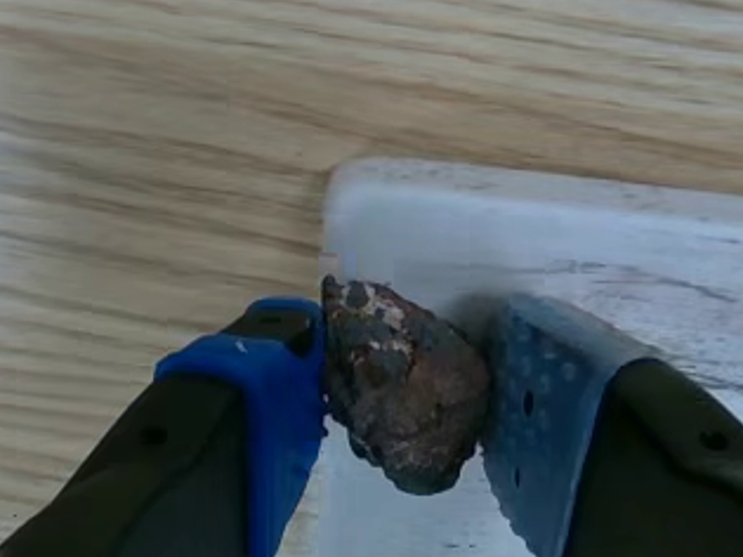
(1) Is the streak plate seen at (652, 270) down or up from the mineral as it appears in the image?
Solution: up
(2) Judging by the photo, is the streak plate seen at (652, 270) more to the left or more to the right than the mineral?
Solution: right
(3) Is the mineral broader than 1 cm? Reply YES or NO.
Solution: YES
